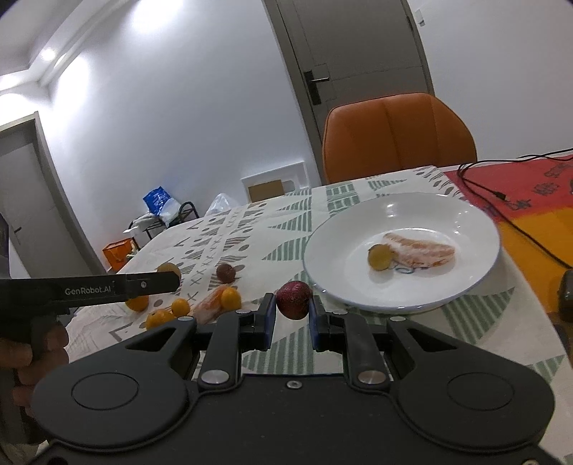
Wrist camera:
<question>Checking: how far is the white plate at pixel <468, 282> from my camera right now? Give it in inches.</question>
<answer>7.0</answer>
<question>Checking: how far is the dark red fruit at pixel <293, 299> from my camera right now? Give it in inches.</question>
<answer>5.1</answer>
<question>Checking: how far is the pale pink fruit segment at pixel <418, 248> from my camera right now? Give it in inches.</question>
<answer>9.8</answer>
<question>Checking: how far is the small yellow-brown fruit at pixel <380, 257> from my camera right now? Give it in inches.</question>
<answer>10.3</answer>
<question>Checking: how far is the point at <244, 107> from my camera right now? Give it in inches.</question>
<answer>63.6</answer>
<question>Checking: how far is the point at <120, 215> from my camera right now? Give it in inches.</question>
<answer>85.1</answer>
